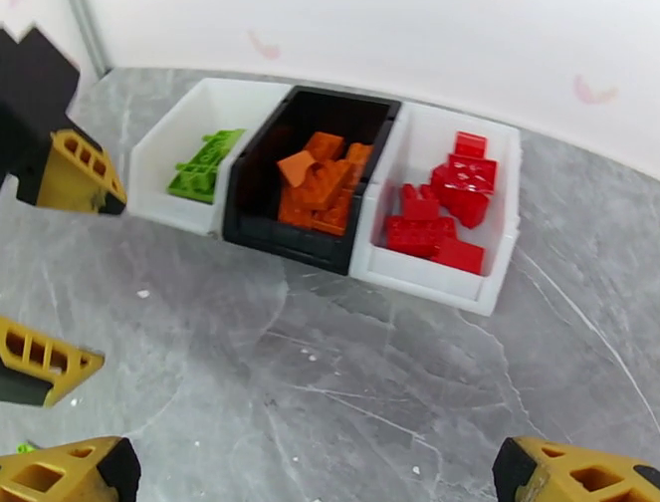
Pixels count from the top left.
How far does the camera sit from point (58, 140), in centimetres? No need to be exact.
18 centimetres
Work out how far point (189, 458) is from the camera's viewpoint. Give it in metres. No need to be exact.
0.28 metres
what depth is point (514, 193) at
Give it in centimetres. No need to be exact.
32 centimetres
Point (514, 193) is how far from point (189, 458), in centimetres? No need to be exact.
33 centimetres
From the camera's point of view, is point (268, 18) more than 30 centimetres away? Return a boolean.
true
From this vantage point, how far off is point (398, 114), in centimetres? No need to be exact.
38 centimetres
